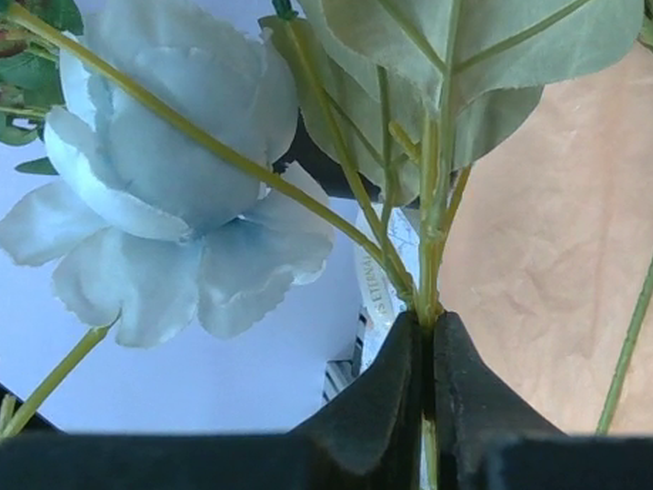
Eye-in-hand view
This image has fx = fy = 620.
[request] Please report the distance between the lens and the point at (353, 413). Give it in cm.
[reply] 8.5
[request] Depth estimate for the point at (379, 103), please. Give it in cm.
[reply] 15.0
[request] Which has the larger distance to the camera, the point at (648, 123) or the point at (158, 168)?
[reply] point at (648, 123)
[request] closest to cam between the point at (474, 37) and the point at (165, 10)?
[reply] point at (474, 37)
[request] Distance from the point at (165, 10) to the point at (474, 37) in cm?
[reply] 7.8
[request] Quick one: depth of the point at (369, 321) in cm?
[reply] 68.1
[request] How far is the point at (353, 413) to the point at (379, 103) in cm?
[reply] 8.7
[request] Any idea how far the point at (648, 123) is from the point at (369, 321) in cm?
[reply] 43.4
